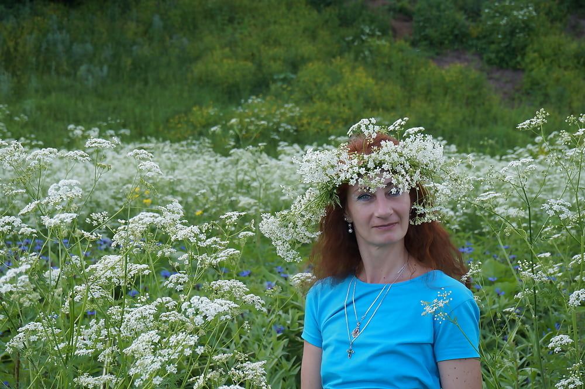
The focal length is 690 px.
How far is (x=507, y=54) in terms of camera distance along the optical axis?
15.5 metres

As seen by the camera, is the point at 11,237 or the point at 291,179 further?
the point at 291,179

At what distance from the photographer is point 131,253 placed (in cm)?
318

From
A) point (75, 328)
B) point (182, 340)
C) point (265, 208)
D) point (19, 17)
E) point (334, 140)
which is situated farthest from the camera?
point (19, 17)

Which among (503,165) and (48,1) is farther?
(48,1)

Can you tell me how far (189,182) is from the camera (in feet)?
23.3

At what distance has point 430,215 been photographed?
260 cm

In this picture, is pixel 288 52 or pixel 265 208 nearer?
pixel 265 208

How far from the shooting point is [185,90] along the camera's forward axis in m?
13.7

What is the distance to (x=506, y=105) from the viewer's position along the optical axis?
13.4 metres

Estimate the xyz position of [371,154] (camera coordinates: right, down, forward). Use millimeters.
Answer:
(296, -149, 2566)

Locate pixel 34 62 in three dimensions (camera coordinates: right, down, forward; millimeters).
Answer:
(-5419, -2756, 14438)

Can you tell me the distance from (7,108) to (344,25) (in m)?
8.50

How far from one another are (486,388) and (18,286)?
7.75 ft

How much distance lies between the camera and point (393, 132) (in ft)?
24.4

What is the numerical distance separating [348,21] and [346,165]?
1518 centimetres

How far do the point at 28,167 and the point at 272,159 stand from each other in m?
6.01

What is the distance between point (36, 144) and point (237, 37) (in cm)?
666

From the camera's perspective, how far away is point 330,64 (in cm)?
1482

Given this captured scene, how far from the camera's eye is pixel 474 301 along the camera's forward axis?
258cm

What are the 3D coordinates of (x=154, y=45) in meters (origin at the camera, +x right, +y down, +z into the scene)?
(-3.16, -3.39, 15.71)

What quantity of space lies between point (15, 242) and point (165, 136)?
6756 mm

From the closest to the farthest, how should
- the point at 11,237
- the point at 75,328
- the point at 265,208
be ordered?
the point at 75,328
the point at 11,237
the point at 265,208
